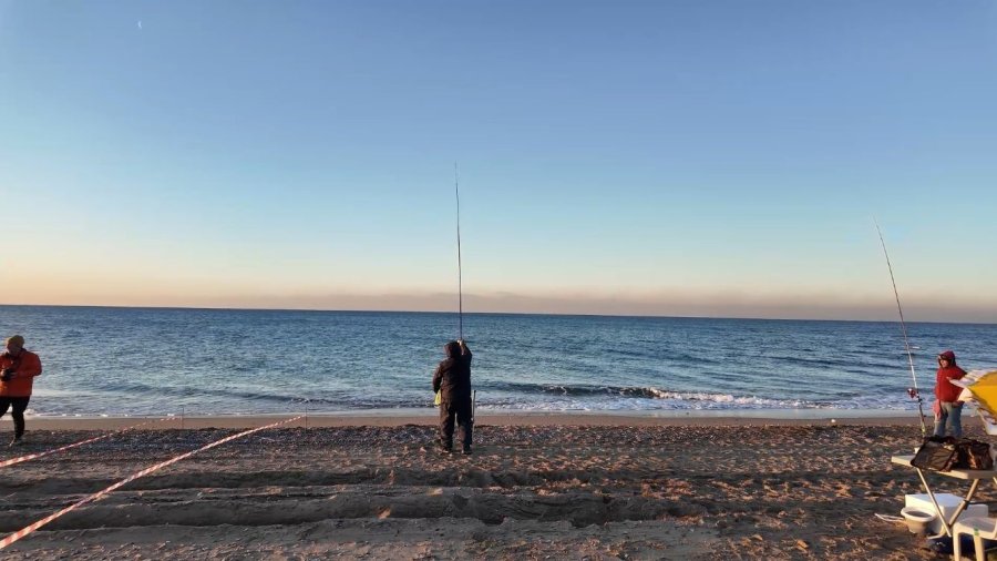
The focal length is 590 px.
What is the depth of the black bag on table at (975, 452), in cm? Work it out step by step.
Edges: (959, 456), (996, 456)
Physical size ≈ 26.9 cm
Apparent size = 996 − 959 = 37 px
Distance from the camera = focal length × physical size / apparent size = 590 × 26.9 / 37 = 428.9 cm
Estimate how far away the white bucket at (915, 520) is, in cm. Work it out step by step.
Edges: (901, 516), (934, 516)
Physical size ≈ 28.9 cm
Apparent size = 934 − 901 = 33 px
Distance from the camera = focal length × physical size / apparent size = 590 × 28.9 / 33 = 516.7 cm
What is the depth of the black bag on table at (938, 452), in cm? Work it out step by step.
Edges: (914, 454), (959, 454)
Physical size ≈ 33.5 cm
Apparent size = 959 − 914 = 45 px
Distance from the camera = focal length × physical size / apparent size = 590 × 33.5 / 45 = 439.2 cm
